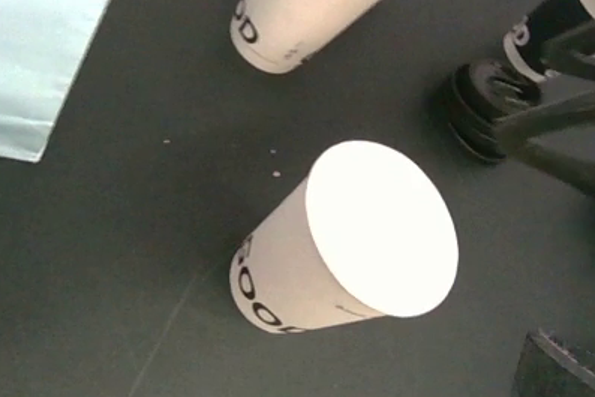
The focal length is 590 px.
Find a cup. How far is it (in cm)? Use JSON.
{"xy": [358, 247], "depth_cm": 26.5}
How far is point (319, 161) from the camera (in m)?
0.28
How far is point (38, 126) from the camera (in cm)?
28.9
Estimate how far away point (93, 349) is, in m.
0.30
